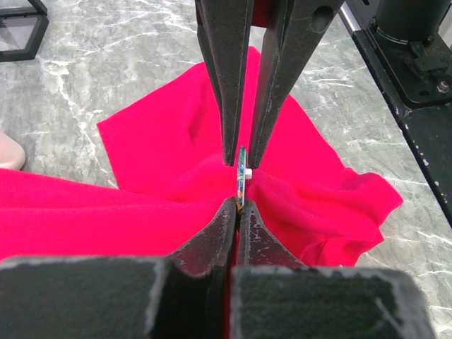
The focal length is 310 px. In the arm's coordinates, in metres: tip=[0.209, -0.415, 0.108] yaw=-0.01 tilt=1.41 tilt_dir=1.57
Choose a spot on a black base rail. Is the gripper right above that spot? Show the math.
Black base rail: at (451, 140)
Spot straight below the gripper: (255, 256)
Error right in the image ≈ 0.174 m
Error up in the image ≈ 0.100 m
Image right, in the arm's axes = (cos(yaw), sin(yaw)) = (cos(-0.01), sin(-0.01)) = (1.000, -0.010)
Image up, in the arm's axes = (-sin(yaw), cos(yaw)) = (0.010, 1.000)
Move = error right · image right + error up · image up = 0.174 · (1.000, -0.010) + 0.100 · (0.010, 1.000) = (0.175, 0.098) m
Target = tip + move = (0.209, -0.415) + (0.175, 0.098) = (0.384, -0.317) m
Length of the move = √(0.175² + 0.098²) = 0.201 m
Lined up (within 0.02 m)? 0.201 ≥ 0.02, so no
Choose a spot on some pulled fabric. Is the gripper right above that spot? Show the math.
Pulled fabric: at (62, 212)
Spot straight below the gripper: (255, 256)
Error right in the image ≈ -0.145 m
Error up in the image ≈ 0.028 m
Image right, in the arm's axes = (cos(yaw), sin(yaw)) = (cos(-0.01), sin(-0.01)) = (1.000, -0.010)
Image up, in the arm's axes = (-sin(yaw), cos(yaw)) = (0.010, 1.000)
Move = error right · image right + error up · image up = -0.145 · (1.000, -0.010) + 0.028 · (0.010, 1.000) = (-0.145, 0.029) m
Target = tip + move = (0.209, -0.415) + (-0.145, 0.029) = (0.064, -0.386) m
Length of the move = √((-0.145)² + 0.029²) = 0.148 m
Lined up (within 0.02 m)? 0.148 ≥ 0.02, so no
